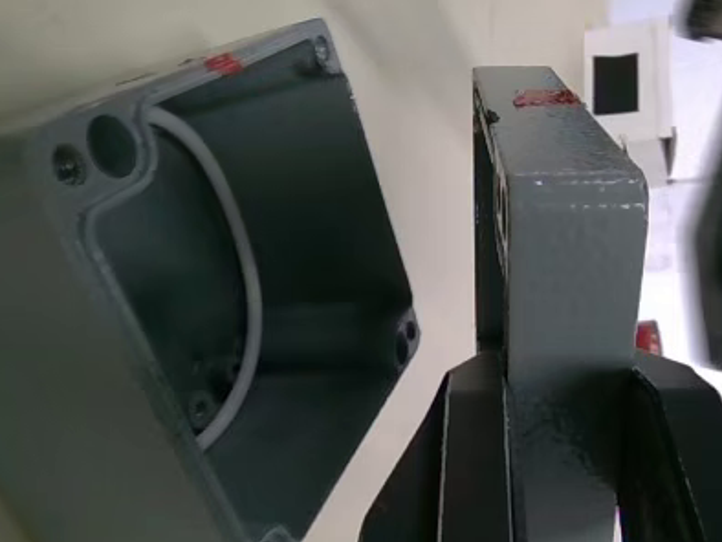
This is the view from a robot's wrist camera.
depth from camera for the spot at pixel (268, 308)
6.5 in
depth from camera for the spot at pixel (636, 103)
22.3 in
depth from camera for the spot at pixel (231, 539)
3.9 in
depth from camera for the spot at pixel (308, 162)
6.1 in
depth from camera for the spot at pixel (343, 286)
6.5 in
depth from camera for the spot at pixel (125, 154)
3.6 in
